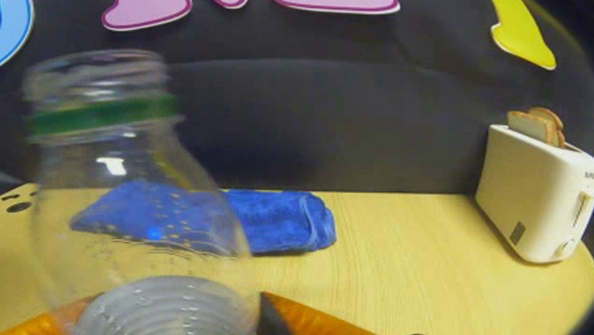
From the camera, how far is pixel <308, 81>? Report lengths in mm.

361 mm

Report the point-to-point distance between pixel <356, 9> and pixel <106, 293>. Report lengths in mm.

369 mm

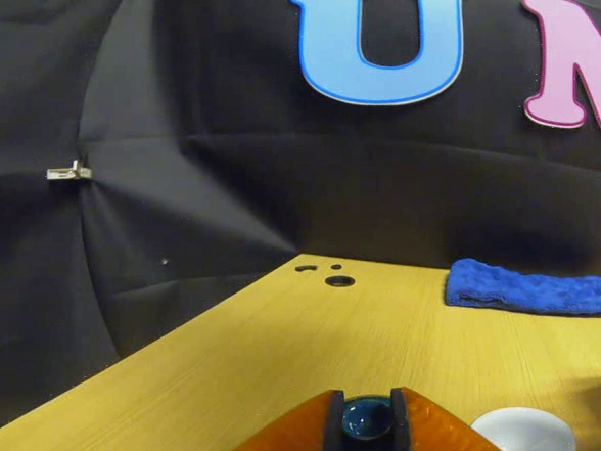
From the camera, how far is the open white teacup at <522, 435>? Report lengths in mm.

142 mm

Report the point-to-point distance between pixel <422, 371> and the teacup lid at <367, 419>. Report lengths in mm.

246 mm

